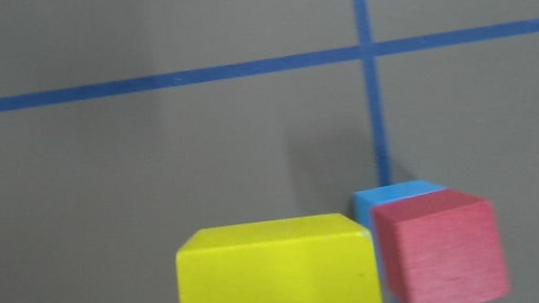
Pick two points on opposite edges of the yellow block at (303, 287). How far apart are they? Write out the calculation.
True span ≈ 5.4 cm
Edges: (180, 299), (377, 280)
Span in the image = √((377 − 180)² + (299 − 280)²) = 198 px
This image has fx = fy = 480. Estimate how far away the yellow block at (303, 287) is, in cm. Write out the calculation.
Depth = focal length × true span ÷ span in the image = 480 × 5.4 ÷ 198 = 13.1 cm
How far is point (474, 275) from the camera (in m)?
0.245
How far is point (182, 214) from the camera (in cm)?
33.9
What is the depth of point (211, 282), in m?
0.131
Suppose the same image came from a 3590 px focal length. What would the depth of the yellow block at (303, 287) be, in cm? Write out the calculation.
Depth = focal length × true span ÷ span in the image = 3590 × 5.4 ÷ 198 = 97.9 cm
